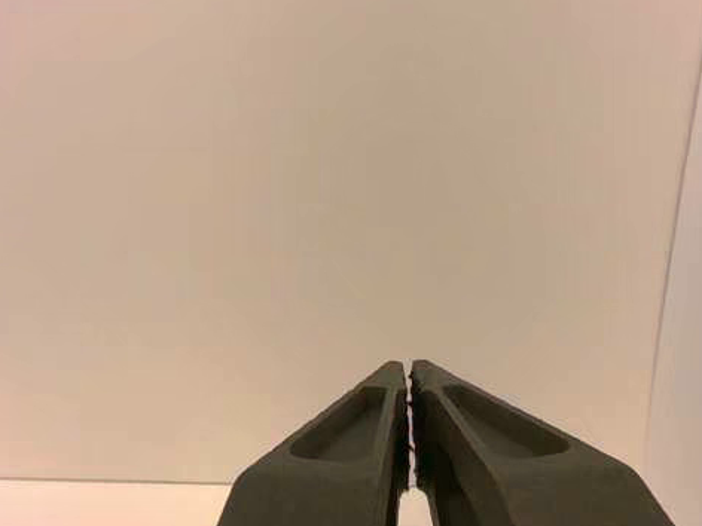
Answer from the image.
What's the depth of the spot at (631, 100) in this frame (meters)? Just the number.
0.541
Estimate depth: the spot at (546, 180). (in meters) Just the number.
0.566
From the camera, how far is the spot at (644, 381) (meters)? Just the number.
0.614
